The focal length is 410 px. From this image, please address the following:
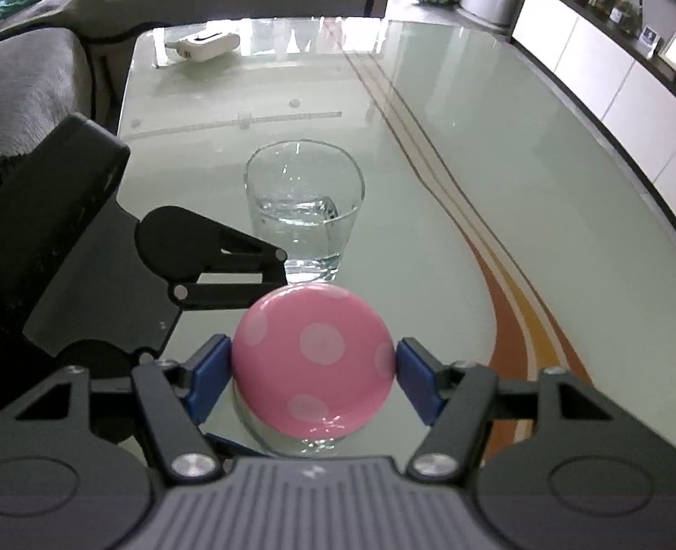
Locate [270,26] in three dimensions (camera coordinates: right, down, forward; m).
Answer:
(-0.137, -0.523, 0.747)

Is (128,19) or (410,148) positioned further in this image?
(128,19)

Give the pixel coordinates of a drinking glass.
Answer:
(304, 208)

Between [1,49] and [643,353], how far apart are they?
1491 mm

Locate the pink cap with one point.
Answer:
[311, 366]

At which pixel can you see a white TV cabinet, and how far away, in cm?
(644,127), 177.2 cm

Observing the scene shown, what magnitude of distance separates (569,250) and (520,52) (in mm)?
2904

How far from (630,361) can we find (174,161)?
0.65 m

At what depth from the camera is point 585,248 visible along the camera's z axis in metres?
0.52

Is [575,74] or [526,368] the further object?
[575,74]

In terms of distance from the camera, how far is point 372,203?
498 millimetres

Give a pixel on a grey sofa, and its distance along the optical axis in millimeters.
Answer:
(34,61), 698 millimeters

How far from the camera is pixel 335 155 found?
14.43 inches

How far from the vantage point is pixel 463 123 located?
63.5 cm

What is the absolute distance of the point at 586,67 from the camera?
2.05m

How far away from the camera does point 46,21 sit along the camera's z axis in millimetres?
787

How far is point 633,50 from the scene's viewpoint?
1665 mm

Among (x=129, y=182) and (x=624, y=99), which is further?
(x=624, y=99)

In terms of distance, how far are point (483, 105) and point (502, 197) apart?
0.831 ft

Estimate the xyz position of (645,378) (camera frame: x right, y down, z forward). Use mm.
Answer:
(404, 140, 414)

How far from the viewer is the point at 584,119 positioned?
7.173ft
